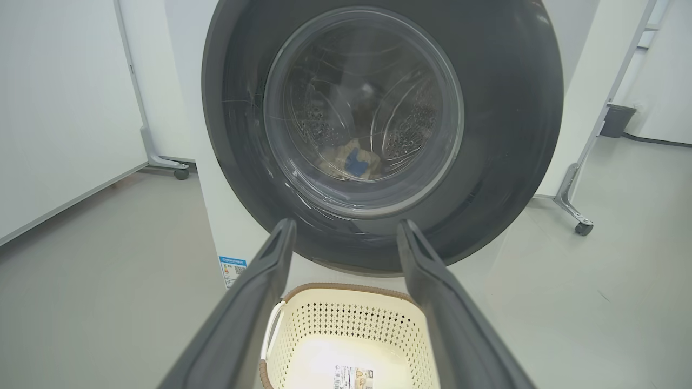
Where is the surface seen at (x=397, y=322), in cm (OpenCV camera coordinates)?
(10.8, 28.1, 55.0)

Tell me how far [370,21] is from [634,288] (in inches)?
43.23

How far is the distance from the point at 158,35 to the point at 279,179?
1.102 metres

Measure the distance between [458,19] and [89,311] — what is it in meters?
0.975

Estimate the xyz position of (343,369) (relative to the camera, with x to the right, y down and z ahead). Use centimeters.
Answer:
(-0.4, 36.9, 52.9)

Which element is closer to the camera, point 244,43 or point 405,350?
point 244,43

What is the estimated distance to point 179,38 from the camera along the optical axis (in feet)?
1.286

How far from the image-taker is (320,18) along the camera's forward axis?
36.8 centimetres

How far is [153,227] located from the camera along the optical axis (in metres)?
0.933

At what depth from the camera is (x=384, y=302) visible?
21.49 inches

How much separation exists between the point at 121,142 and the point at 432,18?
54.40 inches

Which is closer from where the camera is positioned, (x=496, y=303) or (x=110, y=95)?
(x=496, y=303)

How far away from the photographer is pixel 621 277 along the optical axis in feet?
2.664

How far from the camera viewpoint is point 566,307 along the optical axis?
700 mm

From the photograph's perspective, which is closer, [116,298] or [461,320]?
[461,320]

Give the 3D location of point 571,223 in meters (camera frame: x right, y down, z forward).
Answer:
(0.953, 0.150, 1.086)

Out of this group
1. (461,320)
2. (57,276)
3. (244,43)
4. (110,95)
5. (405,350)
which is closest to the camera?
(461,320)

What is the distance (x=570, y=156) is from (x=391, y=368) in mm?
1115

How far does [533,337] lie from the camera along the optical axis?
61.3 centimetres

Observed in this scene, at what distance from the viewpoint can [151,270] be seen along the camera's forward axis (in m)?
0.752

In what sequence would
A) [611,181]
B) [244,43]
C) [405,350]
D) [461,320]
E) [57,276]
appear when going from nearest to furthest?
[461,320] → [244,43] → [405,350] → [57,276] → [611,181]

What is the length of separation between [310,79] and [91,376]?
2.371 feet

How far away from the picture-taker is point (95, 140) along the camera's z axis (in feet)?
3.340
